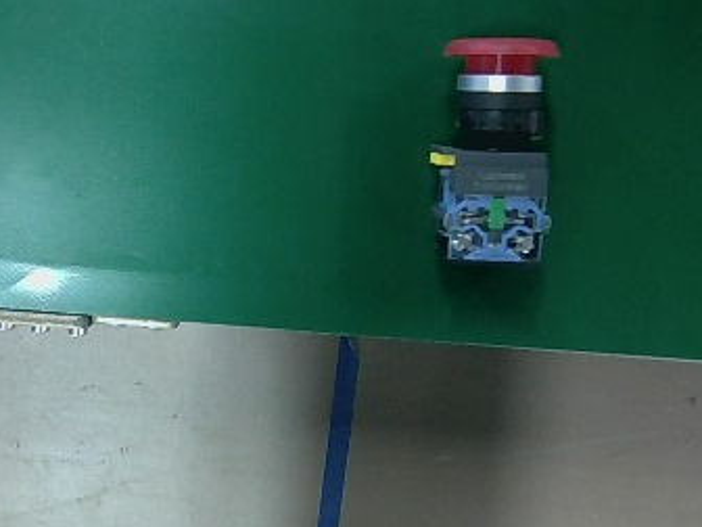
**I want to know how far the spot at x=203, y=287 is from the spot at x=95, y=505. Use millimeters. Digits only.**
147

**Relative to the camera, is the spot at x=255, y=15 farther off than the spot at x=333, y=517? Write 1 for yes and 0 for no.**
0

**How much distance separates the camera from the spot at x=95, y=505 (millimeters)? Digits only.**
446

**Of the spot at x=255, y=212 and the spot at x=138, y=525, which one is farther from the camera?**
spot at x=138, y=525

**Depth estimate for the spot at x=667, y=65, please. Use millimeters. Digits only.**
375

